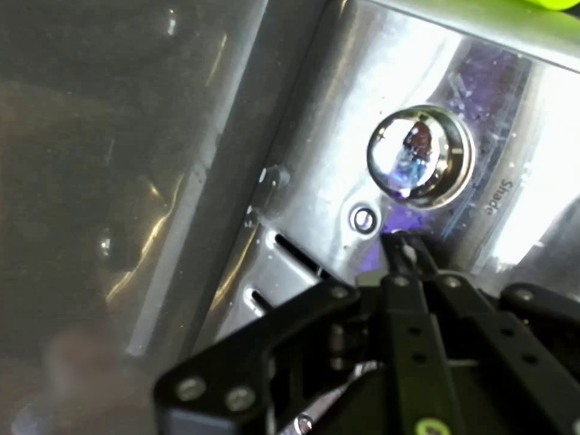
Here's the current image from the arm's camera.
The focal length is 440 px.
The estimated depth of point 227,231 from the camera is 26.2 cm.
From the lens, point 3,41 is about 16.5 cm away.
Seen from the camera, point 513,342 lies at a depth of 9.0 cm.
